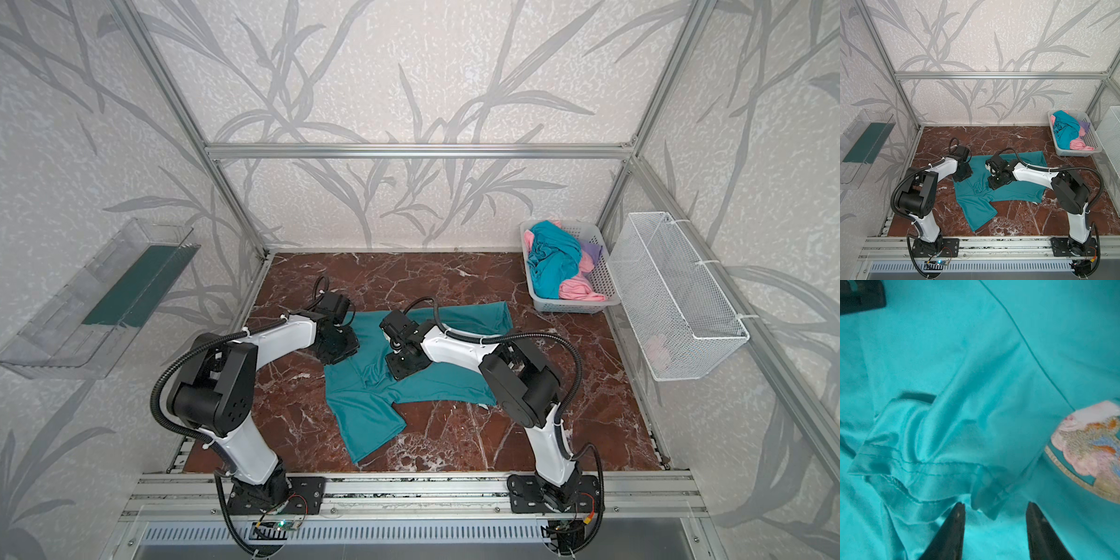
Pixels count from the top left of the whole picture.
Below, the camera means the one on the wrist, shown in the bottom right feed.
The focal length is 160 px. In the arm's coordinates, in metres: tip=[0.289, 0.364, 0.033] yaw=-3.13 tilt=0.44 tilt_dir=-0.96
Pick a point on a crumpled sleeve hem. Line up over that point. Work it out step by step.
Crumpled sleeve hem: pixel (929, 469)
Going straight down, the gripper lands at: (998, 496)
Gap right in the picture ≈ -0.044 m
Gap up in the picture ≈ 0.016 m
Picture right, in the arm's axes = (cos(yaw), sin(yaw)) = (cos(-3.13), sin(-3.13)) = (-1.000, -0.012)
Picture up, in the arm's axes = (-sin(yaw), cos(yaw)) = (0.012, -1.000)
Move = gap right * picture right + gap up * picture up = -0.044 * (-1.000, -0.012) + 0.016 * (0.012, -1.000) = (0.044, -0.015) m
New position = tip + move = (0.289, 0.364) + (0.044, -0.015) = (0.333, 0.349) m
Length of the move = sqrt(0.044^2 + (-0.015)^2) = 0.046 m
Lined up already (within 0.02 m)? 0.046 >= 0.02, so no
